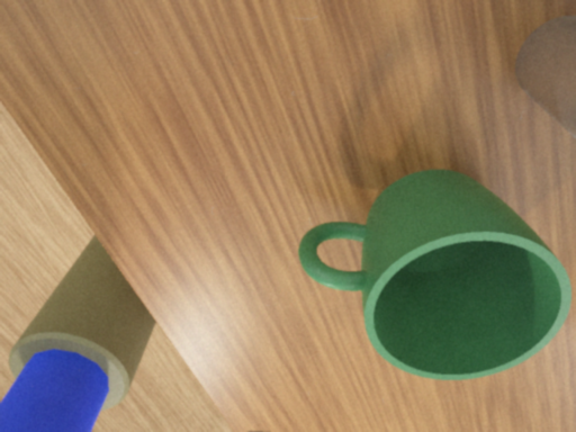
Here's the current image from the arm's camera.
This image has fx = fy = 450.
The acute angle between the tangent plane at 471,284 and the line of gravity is 9°.
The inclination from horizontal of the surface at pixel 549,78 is 87°.
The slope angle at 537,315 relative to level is 88°.
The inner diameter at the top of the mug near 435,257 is 8.5 centimetres.
